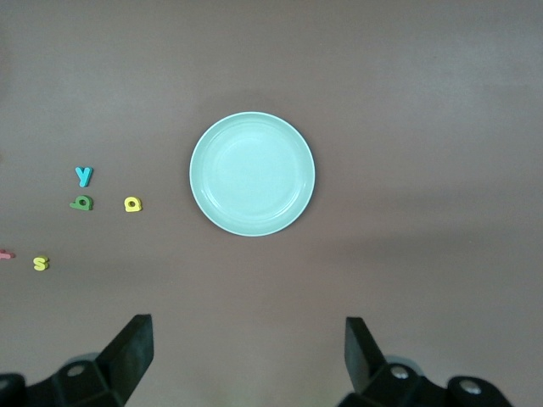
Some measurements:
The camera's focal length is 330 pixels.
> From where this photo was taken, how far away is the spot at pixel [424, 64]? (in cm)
51.0
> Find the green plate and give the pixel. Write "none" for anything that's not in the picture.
[252, 174]
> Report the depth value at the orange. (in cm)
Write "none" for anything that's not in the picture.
none
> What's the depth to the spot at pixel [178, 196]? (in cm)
55.2
